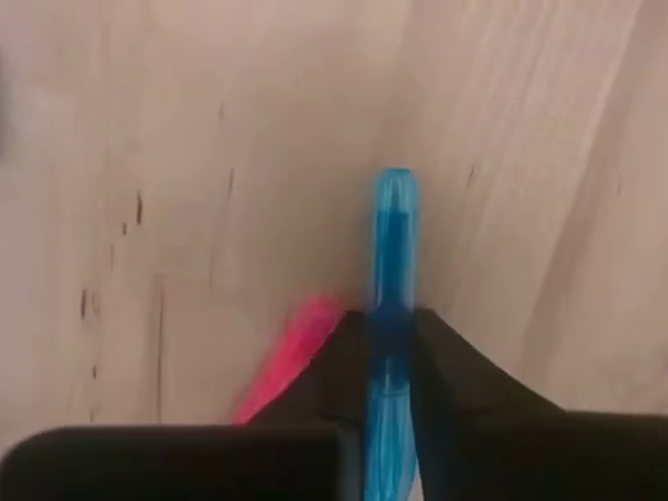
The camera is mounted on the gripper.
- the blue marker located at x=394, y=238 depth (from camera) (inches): 4.0
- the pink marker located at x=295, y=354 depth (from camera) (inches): 4.4
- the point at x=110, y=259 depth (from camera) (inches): 4.2
